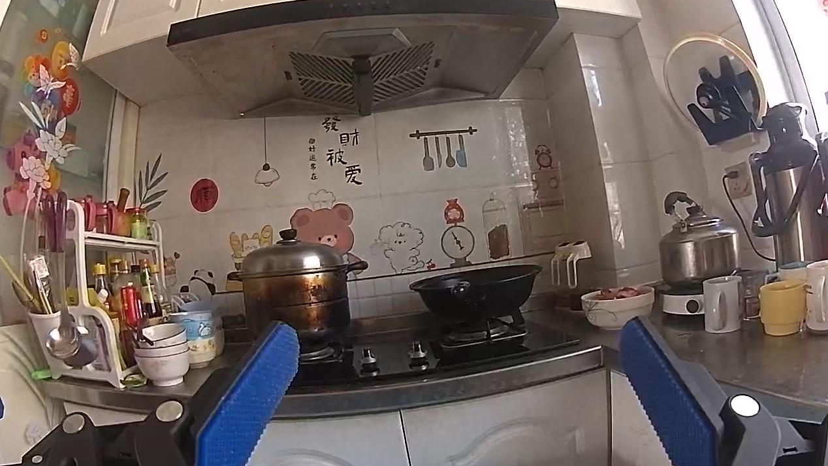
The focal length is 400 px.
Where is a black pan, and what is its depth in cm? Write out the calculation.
Location: (472, 295)
Edge pixels: (425, 304), (533, 283)
Apparent size = sqrt((533 - 425)^2 + (304 - 283)^2) = 110 px
Real size: about 25.2 cm
Distance = focal length * real size / apparent size = 400 * 25.2 / 110 = 91.6 cm
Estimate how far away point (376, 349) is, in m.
0.881
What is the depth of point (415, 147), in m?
1.251
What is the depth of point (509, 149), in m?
1.312
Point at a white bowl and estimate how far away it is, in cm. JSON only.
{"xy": [603, 313], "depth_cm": 80.0}
